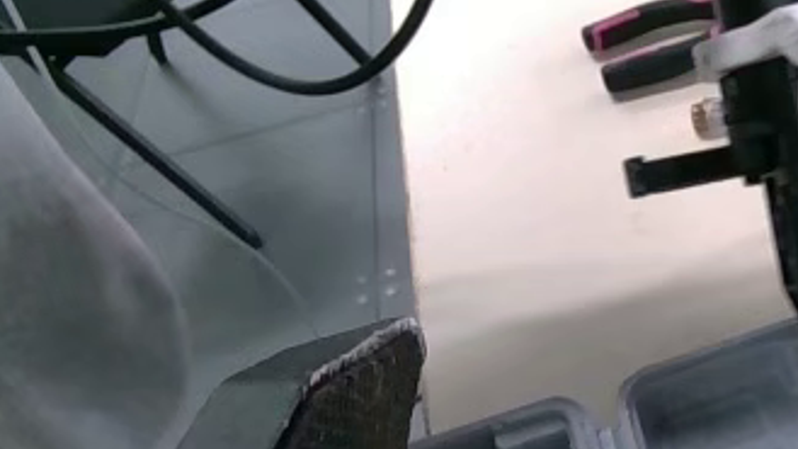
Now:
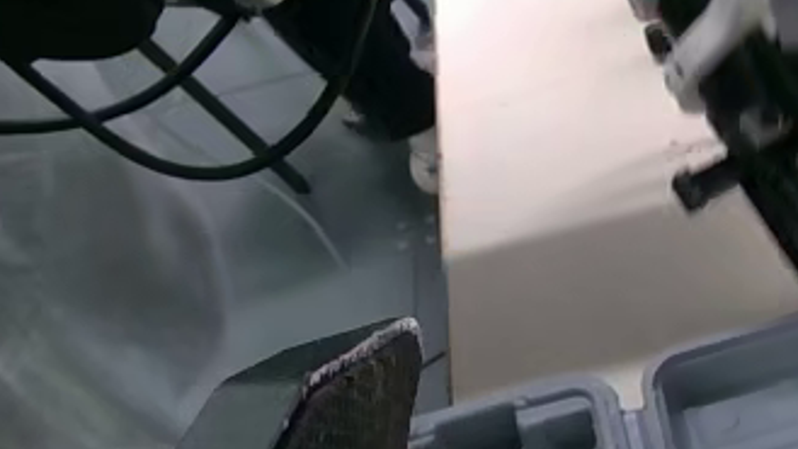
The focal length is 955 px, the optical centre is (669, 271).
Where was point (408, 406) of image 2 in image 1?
on the gripper
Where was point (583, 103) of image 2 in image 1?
[544, 142]
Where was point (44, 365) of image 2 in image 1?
[1, 432]
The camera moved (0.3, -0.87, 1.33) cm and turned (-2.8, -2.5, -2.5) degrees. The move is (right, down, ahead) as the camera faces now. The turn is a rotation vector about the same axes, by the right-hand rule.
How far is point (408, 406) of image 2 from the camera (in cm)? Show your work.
In image 1: it moves with the camera, so can't triangulate
Depth by eye ≈ 9.9 cm
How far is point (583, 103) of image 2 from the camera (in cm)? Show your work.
In image 1: (544, 142)
Lens distortion: small
Corrected for the turn = (544, 142) rotated by (2.8, 2.5, 2.5) degrees = (592, 90)
Parallax in y = 90 - 103 = -13 px
Pixels from centre = 90 - 271 = -181 px
Depth = (focal length * move down - pixels from centre * move ahead) / parallax = (955 * (-0.87) - (-181) * 1.33) / (-13) = (-830.85 - (-240.73)) / (-13) = -590.12 / (-13) = 45.4 cm
